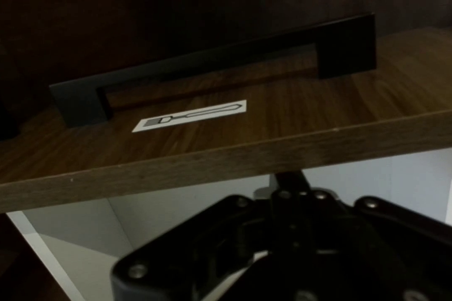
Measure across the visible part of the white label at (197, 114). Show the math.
Physical size ~ 7.3 cm
Edges: (134, 127), (246, 105)
Apparent size = sqrt((246 - 134)**2 + (127 - 105)**2) = 114 px
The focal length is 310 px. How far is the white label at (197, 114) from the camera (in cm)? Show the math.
Distance from the camera = focal length * physical size / apparent size = 310 * 7.3 / 114 = 19.9 cm
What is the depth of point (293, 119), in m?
0.155
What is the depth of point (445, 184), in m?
0.178
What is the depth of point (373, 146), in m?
0.138
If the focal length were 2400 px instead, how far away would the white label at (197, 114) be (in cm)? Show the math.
Distance from the camera = focal length * physical size / apparent size = 2400 * 7.3 / 114 = 153.7 cm
